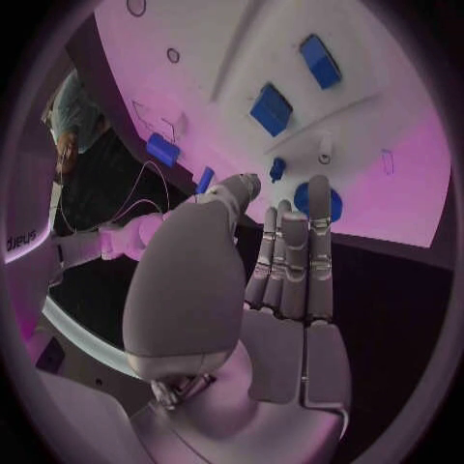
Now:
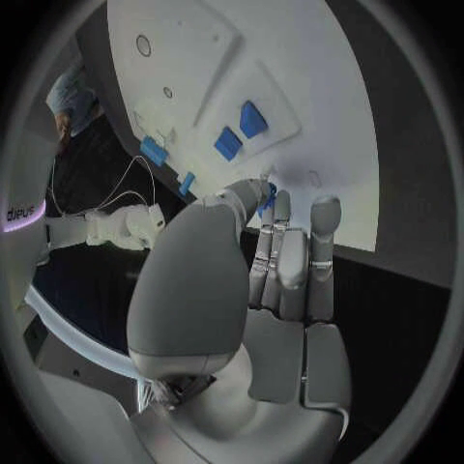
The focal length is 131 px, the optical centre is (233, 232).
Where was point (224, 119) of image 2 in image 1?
[265, 73]
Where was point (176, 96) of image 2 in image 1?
[184, 57]
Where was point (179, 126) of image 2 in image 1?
[191, 105]
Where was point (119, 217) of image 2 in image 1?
[132, 228]
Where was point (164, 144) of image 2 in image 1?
[174, 137]
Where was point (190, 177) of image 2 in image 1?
[209, 174]
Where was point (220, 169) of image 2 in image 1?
[250, 157]
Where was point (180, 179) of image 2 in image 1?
[195, 179]
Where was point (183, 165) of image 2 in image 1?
[199, 161]
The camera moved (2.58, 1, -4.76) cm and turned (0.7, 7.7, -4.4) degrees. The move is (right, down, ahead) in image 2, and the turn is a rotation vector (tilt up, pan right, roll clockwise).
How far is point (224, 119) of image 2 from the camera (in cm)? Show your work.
Match in image 1: (265, 73)
Lens distortion: too large to triangulate
Estimated depth ≈ 10.6 cm
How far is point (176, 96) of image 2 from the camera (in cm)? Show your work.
Match in image 1: (184, 57)
Lens distortion: too large to triangulate
Estimated depth ≈ 10.1 cm
